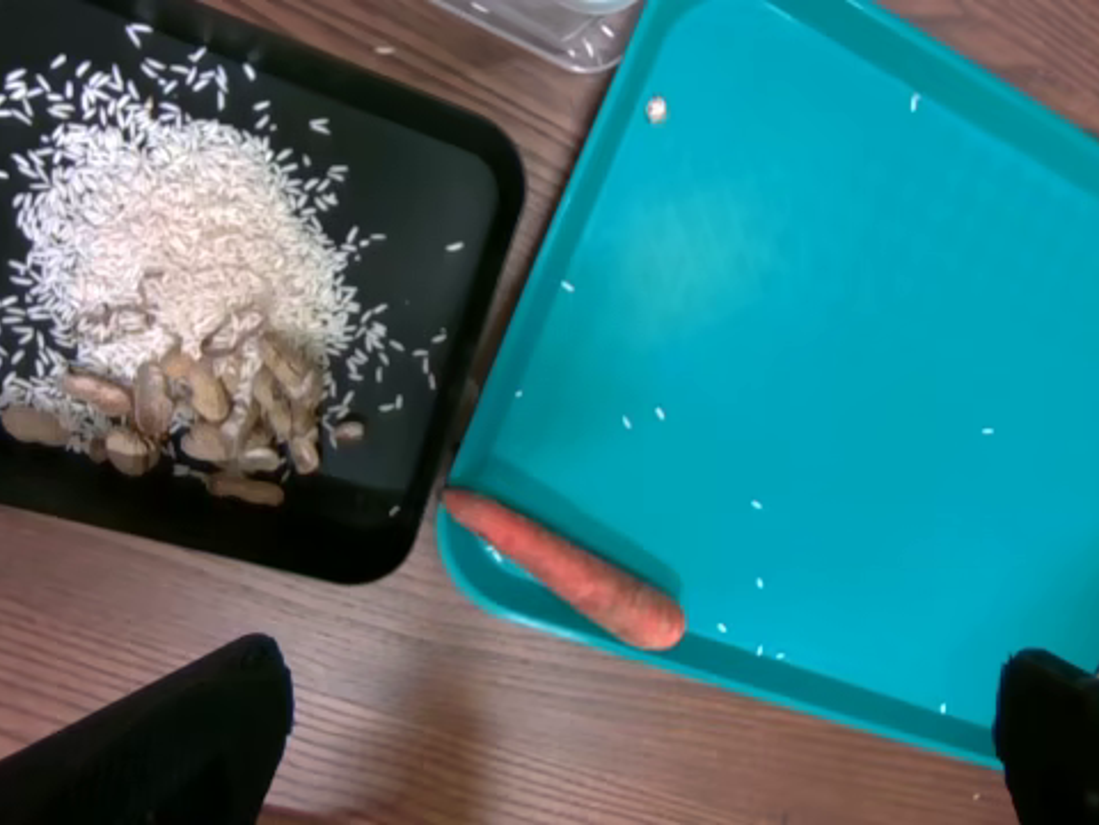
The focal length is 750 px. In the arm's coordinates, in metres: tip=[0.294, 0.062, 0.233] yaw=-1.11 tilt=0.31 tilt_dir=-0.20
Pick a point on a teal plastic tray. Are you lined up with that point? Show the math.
Teal plastic tray: at (896, 351)
Going straight down, the gripper lands at: (539, 378)
Error right in the image ≈ 0.166 m
Error up in the image ≈ 0.009 m
Image right, in the arm's axes = (cos(yaw), sin(yaw)) = (cos(-1.11), sin(-1.11)) = (0.445, -0.896)
Image up, in the arm's axes = (-sin(yaw), cos(yaw)) = (0.896, 0.445)
Move = error right × image right + error up × image up = 0.166 × (0.445, -0.896) + 0.009 × (0.896, 0.445) = (0.082, -0.145) m
New position = tip + move = (0.294, 0.062) + (0.082, -0.145) = (0.376, -0.083) m
Distance to move = √(0.082² + (-0.145)²) = 0.167 m
Lined up (within 0.02 m)? 0.167 ≥ 0.02, so no
